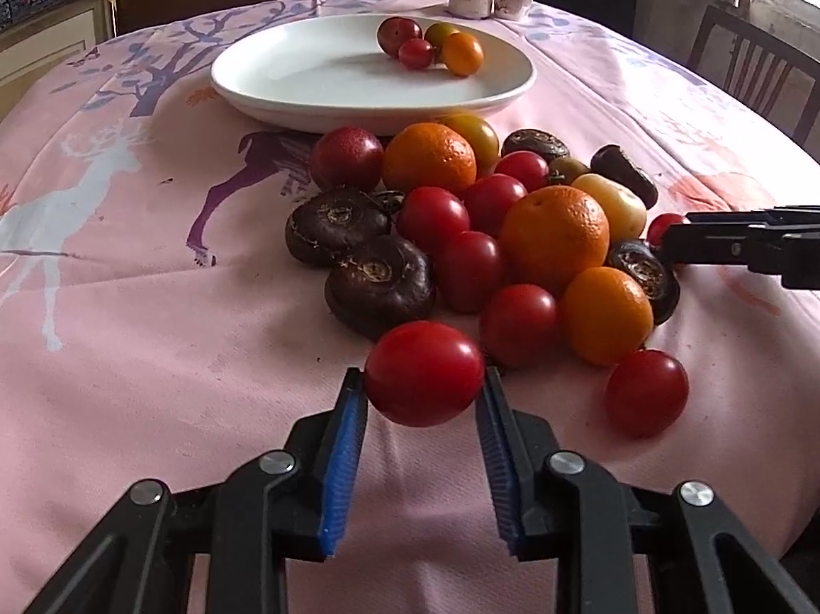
Looking at the red tomato seen at x=424, y=372, how wide is it? Answer in centimeters. No need to be exact. Don't use digits.
Answer:
three centimetres
How far is the red tomato seen at x=424, y=372 away from the white plate seen at x=310, y=74? Answer in centimeters. No need to be exact. Don't use digits.
Answer:
thirty-two centimetres
quick check: the white plate or the red tomato seen at x=424, y=372 closer to cam?
Answer:
the red tomato
